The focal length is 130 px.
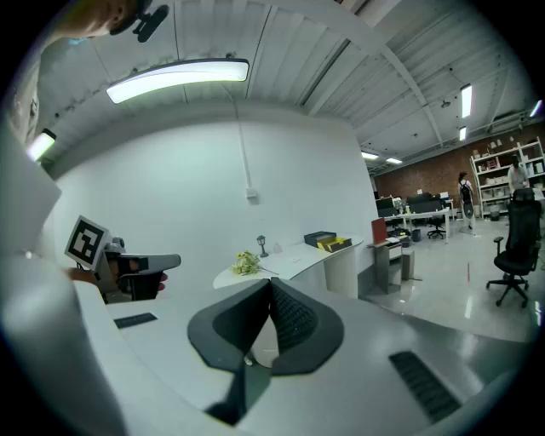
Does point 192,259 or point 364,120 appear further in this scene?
point 364,120

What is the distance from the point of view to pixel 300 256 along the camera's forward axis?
877 millimetres

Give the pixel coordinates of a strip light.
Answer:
[178, 76]

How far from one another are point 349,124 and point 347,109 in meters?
0.308

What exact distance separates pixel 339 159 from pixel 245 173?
52.16 inches

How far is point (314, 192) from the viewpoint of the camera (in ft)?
4.625

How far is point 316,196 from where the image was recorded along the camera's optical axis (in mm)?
1412

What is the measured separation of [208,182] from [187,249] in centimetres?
61.1

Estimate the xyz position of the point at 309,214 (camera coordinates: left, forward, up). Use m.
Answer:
(-0.380, 1.358, 0.023)

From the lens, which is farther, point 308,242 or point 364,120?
point 364,120

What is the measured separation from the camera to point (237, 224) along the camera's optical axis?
3.656ft

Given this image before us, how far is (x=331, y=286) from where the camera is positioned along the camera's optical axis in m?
1.014

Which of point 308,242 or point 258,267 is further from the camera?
point 308,242

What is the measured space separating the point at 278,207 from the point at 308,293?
1186 mm

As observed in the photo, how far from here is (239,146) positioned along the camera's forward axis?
1186mm

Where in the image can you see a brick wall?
(427, 180)

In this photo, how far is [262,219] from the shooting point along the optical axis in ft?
3.913

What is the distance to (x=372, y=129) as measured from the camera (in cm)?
211.4

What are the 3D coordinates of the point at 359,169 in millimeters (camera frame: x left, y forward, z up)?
(-1352, 1751, 735)
